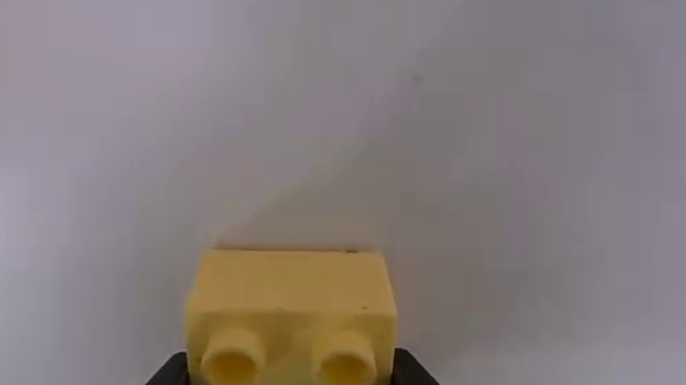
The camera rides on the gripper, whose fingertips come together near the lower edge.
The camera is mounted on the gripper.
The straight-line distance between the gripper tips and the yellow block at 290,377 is 16 mm.
